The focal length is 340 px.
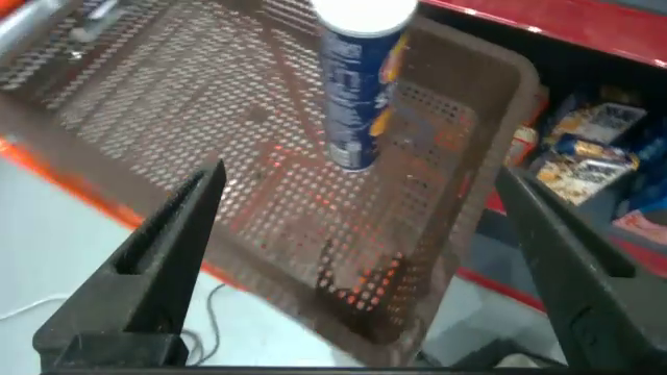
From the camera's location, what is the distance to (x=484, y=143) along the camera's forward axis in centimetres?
37.3

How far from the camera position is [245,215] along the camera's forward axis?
409mm

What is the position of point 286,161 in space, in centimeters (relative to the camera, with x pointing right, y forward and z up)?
(-5.9, 42.8, 3.9)

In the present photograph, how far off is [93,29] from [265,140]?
0.267 meters

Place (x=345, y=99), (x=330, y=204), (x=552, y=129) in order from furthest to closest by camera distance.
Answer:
(x=552, y=129), (x=330, y=204), (x=345, y=99)

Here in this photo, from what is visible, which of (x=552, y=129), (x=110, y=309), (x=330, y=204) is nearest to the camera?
(x=110, y=309)

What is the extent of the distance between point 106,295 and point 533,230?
114 millimetres

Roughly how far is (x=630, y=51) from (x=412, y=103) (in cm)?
22.7

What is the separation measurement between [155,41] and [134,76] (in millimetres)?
60

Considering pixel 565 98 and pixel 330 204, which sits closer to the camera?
pixel 330 204

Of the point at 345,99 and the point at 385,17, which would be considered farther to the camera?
the point at 345,99

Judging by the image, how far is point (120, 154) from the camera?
0.431 m

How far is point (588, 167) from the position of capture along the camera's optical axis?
566mm

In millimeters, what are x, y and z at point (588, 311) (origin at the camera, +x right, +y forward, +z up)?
(60, 82, -28)

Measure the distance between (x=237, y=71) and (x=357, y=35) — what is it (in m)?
0.280

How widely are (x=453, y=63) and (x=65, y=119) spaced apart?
0.501m

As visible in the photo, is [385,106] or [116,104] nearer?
[385,106]

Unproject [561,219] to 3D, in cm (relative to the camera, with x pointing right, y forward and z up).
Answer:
(6.4, 9.8, -0.7)

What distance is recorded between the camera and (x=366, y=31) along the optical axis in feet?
0.771

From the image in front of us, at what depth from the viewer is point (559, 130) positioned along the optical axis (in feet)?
2.155

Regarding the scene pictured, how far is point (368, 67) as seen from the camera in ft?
0.873

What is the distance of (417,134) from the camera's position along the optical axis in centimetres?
43.5

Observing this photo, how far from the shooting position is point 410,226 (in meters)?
0.396
